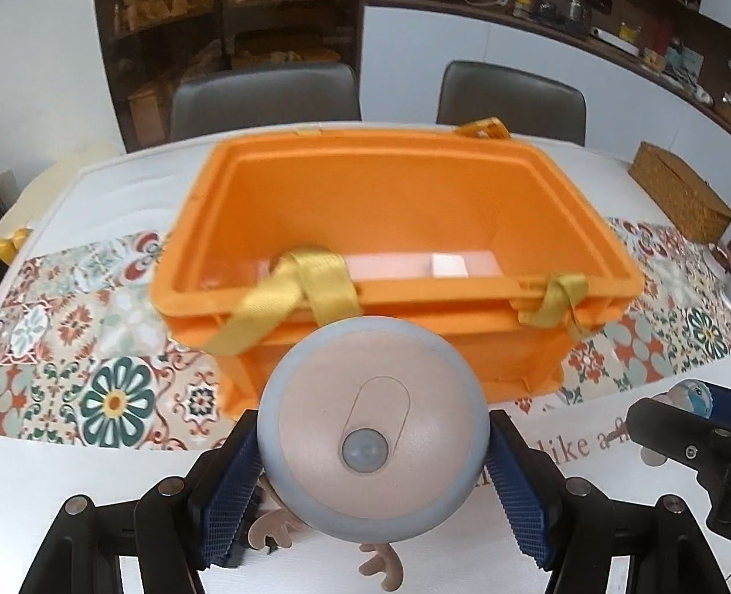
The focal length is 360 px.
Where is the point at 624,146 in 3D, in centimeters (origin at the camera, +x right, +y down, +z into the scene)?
(113.6, -69.3, 119.3)

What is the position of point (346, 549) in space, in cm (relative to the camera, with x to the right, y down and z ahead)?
(-1.4, 17.3, 20.4)

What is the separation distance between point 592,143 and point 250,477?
1.620 m

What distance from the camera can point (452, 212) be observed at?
342 mm

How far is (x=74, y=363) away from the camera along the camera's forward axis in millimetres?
282

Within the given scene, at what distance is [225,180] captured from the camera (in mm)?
252

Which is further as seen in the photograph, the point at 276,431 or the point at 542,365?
the point at 542,365

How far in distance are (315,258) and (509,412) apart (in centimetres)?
22.1

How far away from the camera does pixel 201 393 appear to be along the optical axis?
0.277 metres

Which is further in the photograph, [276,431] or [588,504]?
[276,431]

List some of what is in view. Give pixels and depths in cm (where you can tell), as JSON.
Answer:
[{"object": "patterned runner", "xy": [85, 357], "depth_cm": 28.9}, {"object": "round antlered night light", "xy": [372, 433], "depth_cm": 9.0}, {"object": "worktop", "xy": [55, 486]}]

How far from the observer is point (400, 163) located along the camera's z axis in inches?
11.70

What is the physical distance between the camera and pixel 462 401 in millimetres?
98

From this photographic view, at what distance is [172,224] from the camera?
1.395ft

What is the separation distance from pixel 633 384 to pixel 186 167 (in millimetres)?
703

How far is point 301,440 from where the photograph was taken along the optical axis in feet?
0.302

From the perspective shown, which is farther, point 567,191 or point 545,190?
point 545,190

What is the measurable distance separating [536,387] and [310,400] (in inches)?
9.15
